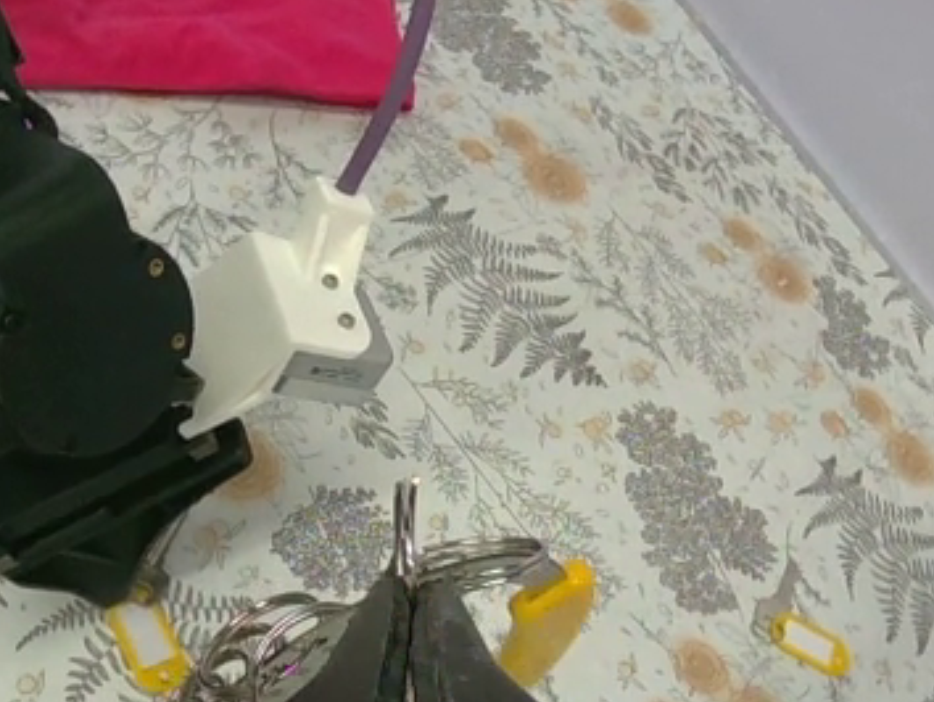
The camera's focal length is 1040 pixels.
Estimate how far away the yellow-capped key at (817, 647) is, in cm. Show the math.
True size ≈ 4.8 cm
Edges: (771, 623), (848, 664)
Size in the image = sqrt((848 - 771)^2 + (664 - 623)^2) = 87 px
Depth = focal length * true size / size in the image = 1040 * 4.8 / 87 = 57.4 cm
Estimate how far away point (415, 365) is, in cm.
56.1
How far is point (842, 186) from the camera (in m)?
0.784
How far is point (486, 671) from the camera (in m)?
0.104
